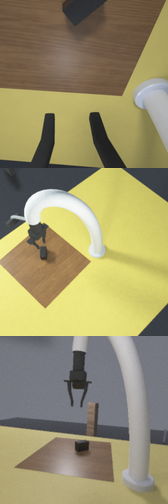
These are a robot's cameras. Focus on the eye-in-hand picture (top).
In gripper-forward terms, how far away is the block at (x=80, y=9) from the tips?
0.17 m

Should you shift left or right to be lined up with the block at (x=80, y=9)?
right

